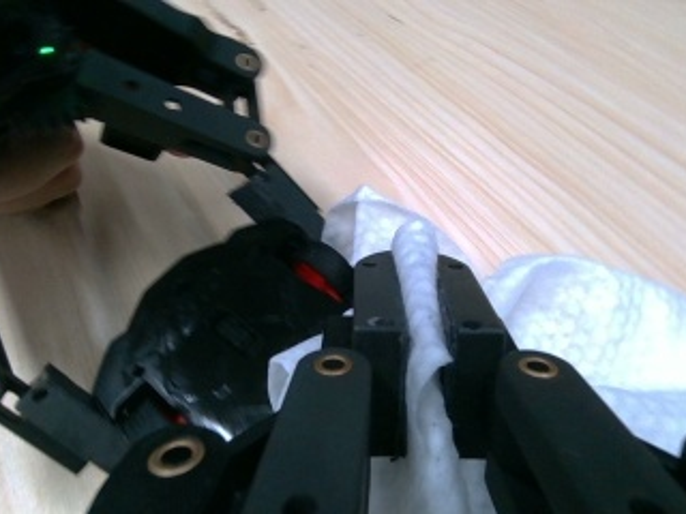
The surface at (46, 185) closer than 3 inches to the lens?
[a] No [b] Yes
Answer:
[a]
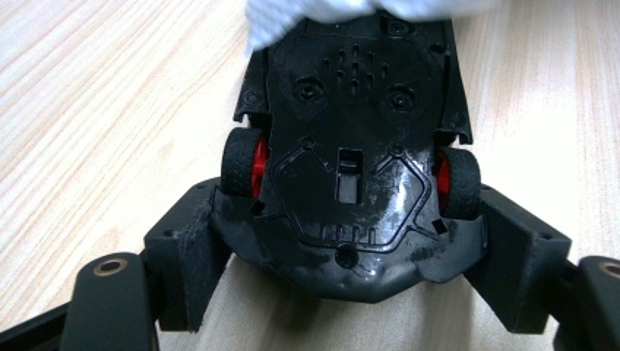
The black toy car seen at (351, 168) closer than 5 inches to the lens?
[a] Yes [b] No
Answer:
[a]
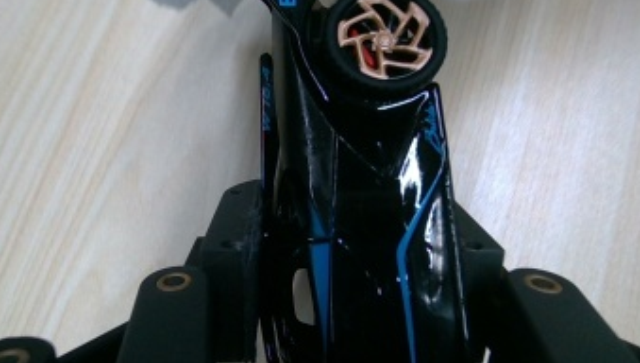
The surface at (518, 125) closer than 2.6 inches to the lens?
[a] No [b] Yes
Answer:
[a]
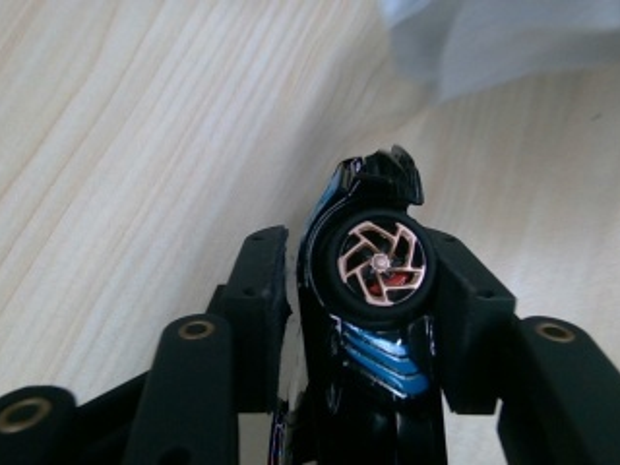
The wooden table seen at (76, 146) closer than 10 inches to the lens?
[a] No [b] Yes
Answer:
[b]
